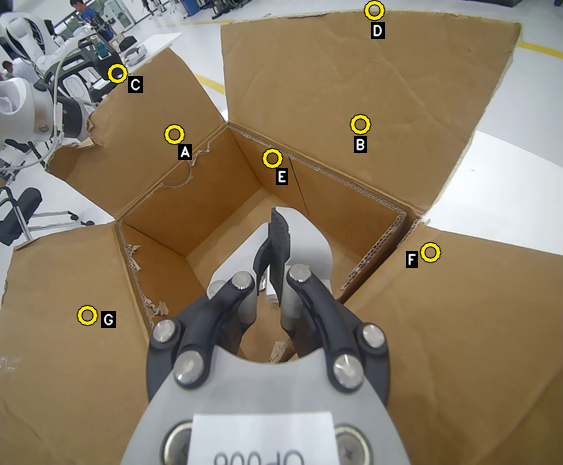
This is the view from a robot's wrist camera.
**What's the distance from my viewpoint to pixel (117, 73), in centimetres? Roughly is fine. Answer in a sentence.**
It's 29 cm away.

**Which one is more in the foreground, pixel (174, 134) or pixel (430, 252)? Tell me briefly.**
Pixel (430, 252), it seems.

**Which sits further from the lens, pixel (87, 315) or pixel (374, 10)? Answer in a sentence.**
Pixel (87, 315) is deeper.

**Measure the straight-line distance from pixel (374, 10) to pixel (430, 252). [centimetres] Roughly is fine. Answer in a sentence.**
My estimate is 16 cm.

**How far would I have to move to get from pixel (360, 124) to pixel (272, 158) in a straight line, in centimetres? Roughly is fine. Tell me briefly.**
roughly 15 cm

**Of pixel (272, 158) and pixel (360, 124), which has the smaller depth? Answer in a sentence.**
Pretty sure it's pixel (360, 124).

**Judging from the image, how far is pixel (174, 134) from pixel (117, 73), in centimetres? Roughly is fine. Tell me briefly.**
12 cm

